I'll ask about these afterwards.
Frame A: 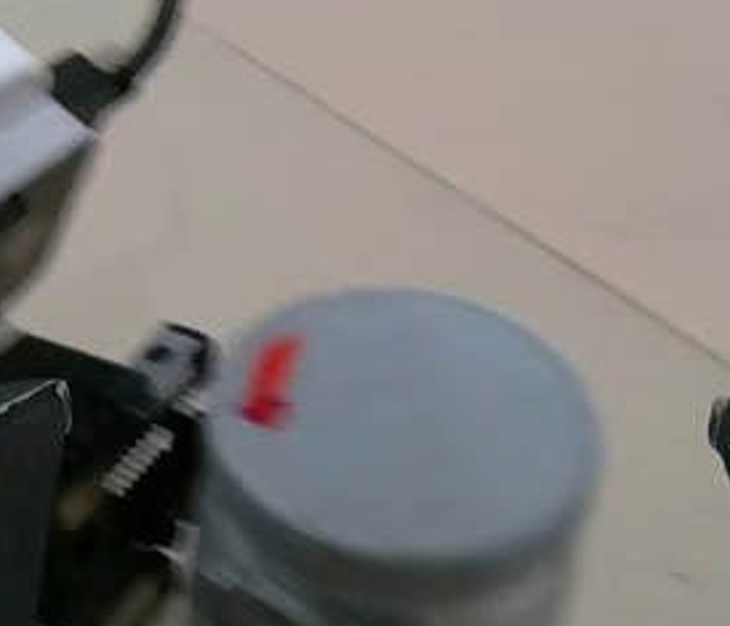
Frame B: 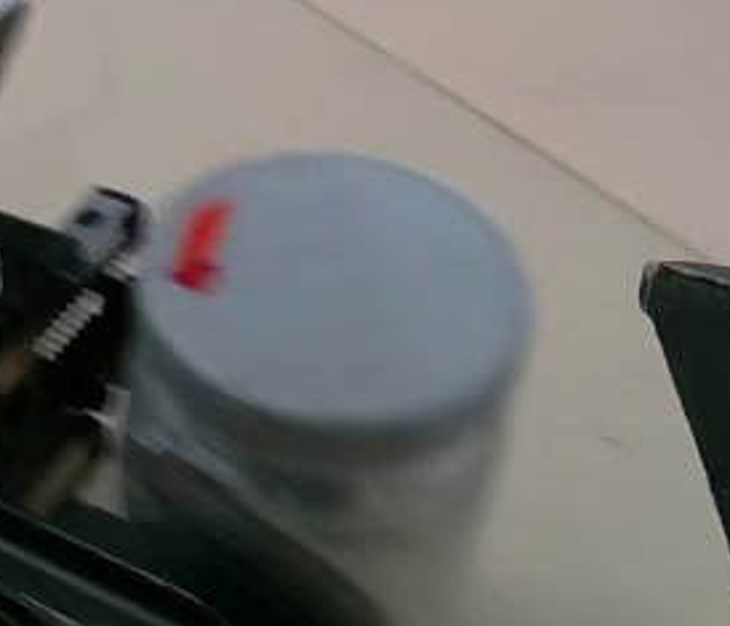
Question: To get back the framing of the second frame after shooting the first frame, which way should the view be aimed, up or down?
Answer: Down

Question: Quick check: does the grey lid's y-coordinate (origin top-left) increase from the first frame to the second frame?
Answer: No

